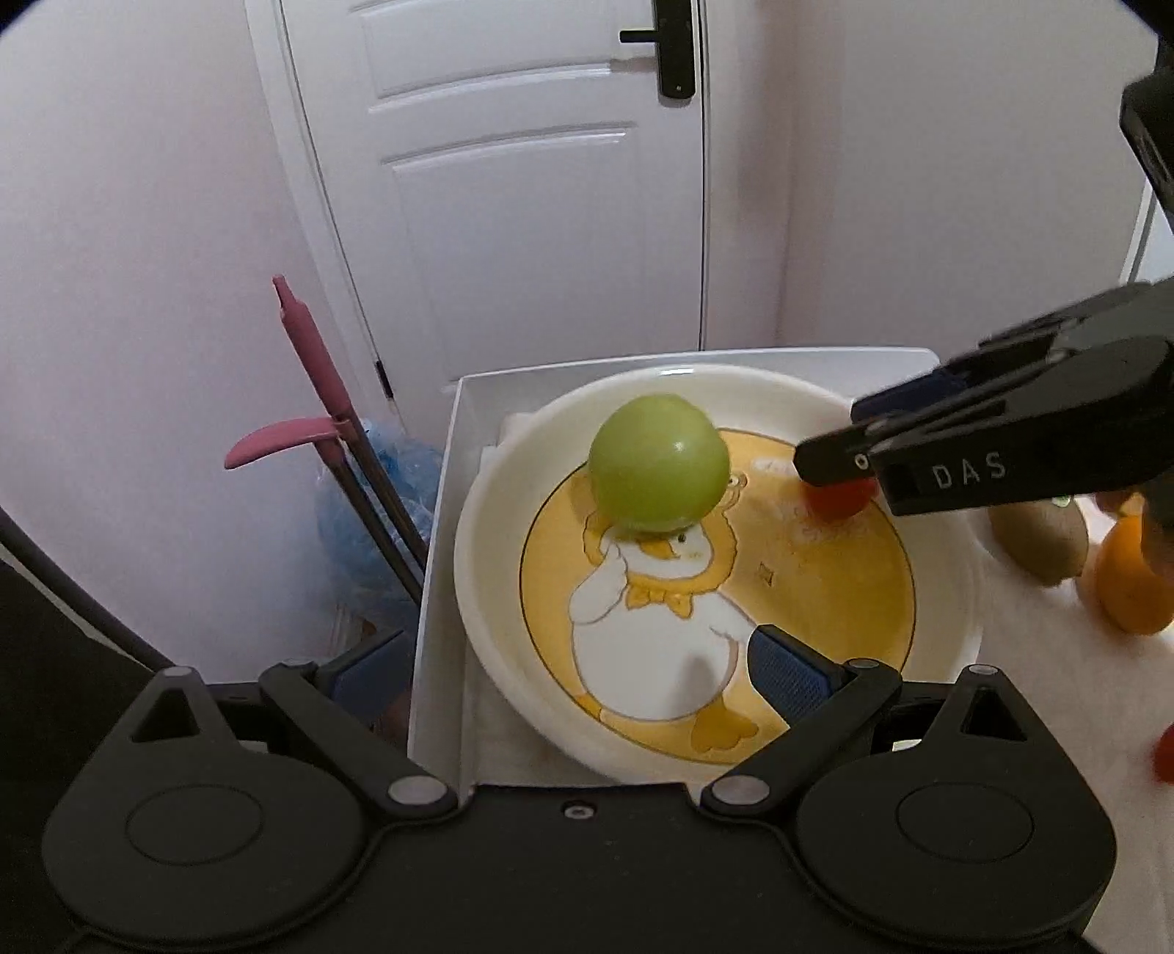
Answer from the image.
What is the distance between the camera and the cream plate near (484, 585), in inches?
7.4in
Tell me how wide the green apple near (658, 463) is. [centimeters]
5.5cm
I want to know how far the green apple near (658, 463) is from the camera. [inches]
7.7in
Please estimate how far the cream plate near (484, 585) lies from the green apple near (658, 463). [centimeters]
7.5cm
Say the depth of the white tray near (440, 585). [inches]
7.2in
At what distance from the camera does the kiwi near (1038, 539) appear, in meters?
0.184m
